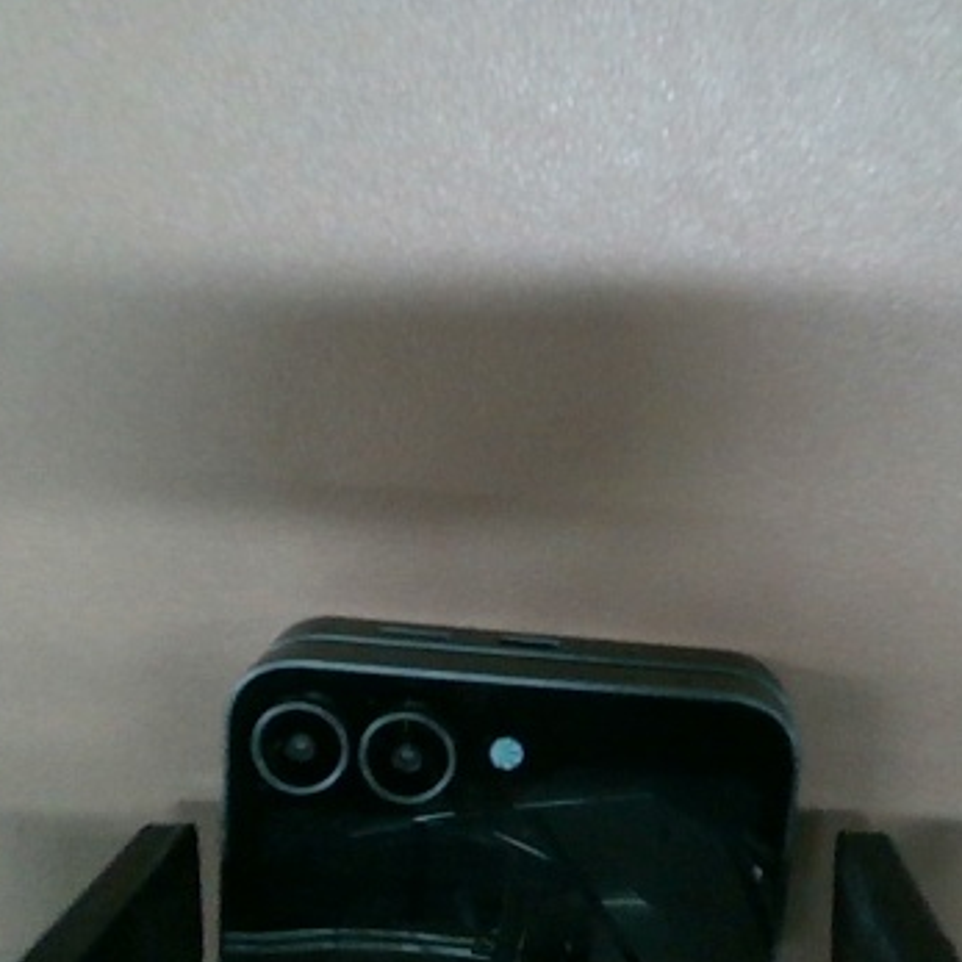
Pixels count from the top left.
**Question:** Looking at the wrist camera feed, what's the up/down separation between the black phone and the gripper's pointing line in centimeters? Return JSON. Use signs: + is up.
**Answer:** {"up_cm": 1.6}

